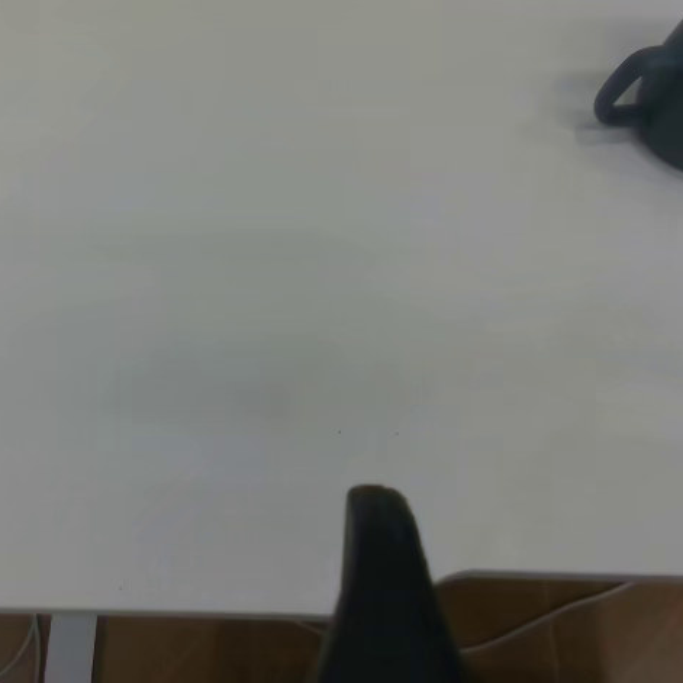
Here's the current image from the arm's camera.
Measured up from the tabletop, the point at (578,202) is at 0.0 cm.
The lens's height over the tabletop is 45.2 cm.
